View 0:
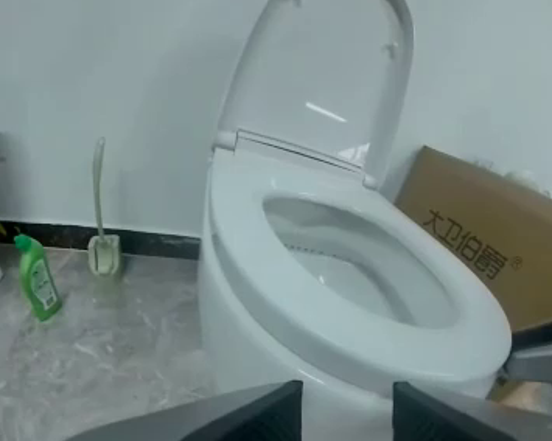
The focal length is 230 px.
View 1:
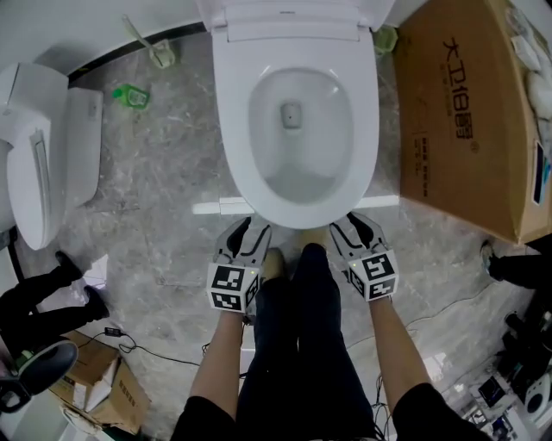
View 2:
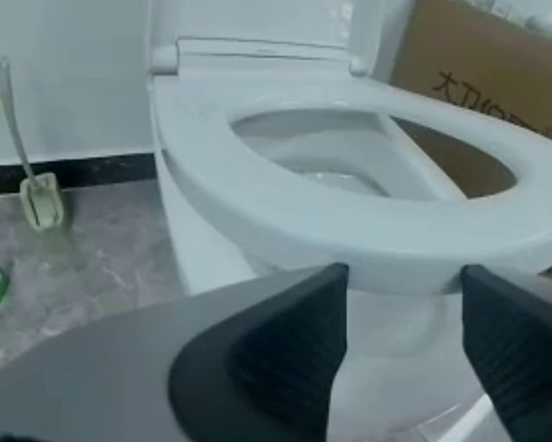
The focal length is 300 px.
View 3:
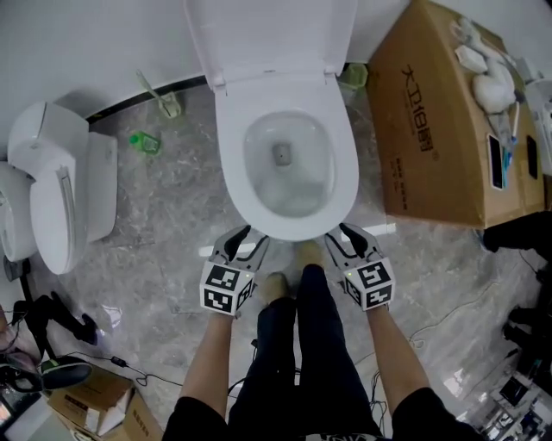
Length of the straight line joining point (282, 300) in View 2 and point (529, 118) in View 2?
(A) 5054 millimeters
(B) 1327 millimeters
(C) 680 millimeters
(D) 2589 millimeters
C
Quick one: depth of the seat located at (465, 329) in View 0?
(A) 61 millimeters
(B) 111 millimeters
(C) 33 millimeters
B
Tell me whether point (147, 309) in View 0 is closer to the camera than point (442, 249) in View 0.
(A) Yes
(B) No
B
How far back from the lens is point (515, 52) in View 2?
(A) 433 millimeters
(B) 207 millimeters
A
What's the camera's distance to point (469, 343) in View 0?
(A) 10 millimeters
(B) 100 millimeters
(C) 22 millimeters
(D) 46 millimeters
B
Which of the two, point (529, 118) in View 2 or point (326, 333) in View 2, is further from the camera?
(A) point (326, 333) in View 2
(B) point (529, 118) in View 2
B
